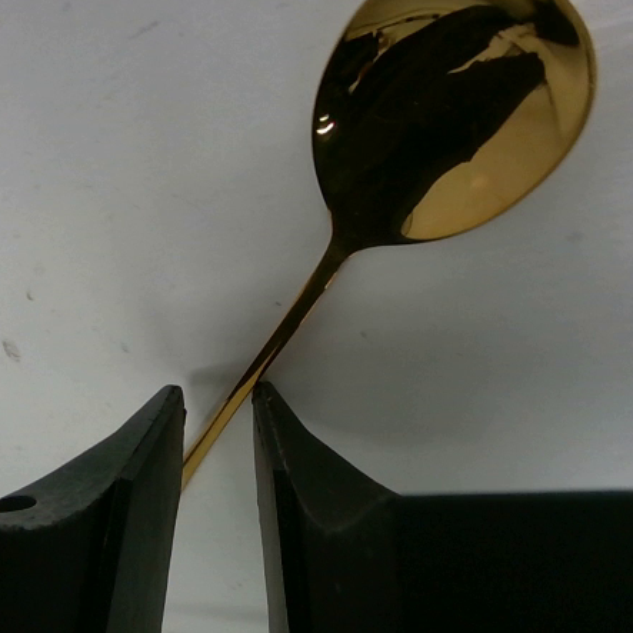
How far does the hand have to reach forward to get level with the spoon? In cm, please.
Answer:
1.1
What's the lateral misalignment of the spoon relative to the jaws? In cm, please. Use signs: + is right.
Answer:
+4.3
